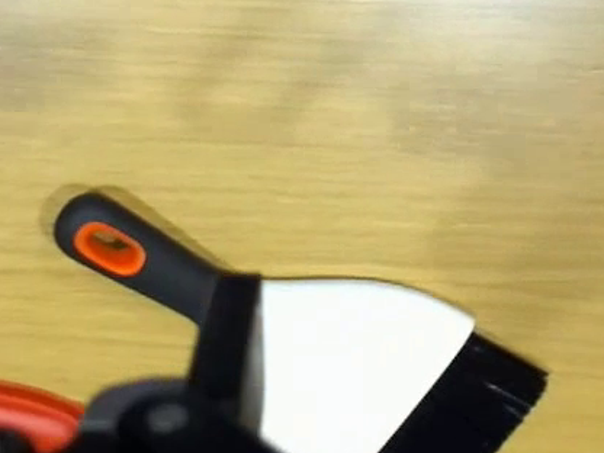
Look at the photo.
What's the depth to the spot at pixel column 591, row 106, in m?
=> Roughly 0.591 meters.
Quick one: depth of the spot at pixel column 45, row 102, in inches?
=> Close to 22.1 inches.
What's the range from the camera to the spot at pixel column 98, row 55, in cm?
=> Depth: 55.6 centimeters.
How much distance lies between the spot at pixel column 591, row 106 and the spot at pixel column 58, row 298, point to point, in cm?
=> Looks like 31.5 centimeters.
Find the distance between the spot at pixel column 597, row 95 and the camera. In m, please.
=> It's roughly 0.590 meters from the lens.
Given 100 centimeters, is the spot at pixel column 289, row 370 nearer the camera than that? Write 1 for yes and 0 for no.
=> 1
